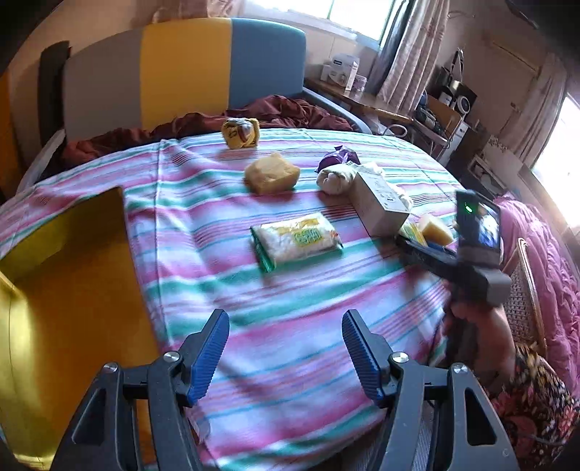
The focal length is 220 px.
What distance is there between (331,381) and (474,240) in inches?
7.66

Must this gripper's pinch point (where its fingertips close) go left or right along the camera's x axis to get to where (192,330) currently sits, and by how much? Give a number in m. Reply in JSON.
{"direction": "left", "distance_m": 0.081}

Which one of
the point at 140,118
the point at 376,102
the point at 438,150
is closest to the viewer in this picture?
the point at 140,118

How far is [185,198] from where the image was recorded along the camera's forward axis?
0.932ft

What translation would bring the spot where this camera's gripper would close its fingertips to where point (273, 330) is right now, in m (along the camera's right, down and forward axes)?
(-0.010, 0.036, 0.064)

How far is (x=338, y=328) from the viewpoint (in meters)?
0.21

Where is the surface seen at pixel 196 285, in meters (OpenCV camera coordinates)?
(-0.089, 0.033, 0.210)

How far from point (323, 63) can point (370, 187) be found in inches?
53.92

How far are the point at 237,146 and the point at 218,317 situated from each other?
0.35 meters

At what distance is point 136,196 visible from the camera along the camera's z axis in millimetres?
261

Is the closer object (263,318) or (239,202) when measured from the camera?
(263,318)

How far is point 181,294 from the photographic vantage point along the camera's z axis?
0.20 metres

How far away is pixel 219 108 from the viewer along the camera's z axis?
77.7 cm

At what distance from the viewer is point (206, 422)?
0.436ft

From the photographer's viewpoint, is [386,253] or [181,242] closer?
[181,242]

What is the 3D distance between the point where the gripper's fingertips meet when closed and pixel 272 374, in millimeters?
80

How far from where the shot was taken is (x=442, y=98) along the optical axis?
4.754 ft

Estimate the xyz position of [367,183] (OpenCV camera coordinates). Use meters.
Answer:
(0.122, -0.103, 0.303)

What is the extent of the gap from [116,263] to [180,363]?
20.5cm

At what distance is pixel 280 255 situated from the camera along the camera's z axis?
228mm

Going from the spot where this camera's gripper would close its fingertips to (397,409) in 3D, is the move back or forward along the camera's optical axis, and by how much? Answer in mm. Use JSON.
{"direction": "back", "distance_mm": 81}

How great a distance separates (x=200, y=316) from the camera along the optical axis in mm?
189

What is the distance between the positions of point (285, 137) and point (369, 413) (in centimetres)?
51.3

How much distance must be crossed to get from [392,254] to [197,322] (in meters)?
0.26

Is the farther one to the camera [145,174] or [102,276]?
[145,174]

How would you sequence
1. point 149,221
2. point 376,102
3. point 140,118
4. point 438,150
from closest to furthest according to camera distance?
point 149,221
point 140,118
point 376,102
point 438,150

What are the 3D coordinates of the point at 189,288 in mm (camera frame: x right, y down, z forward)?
(-95, 35, 204)
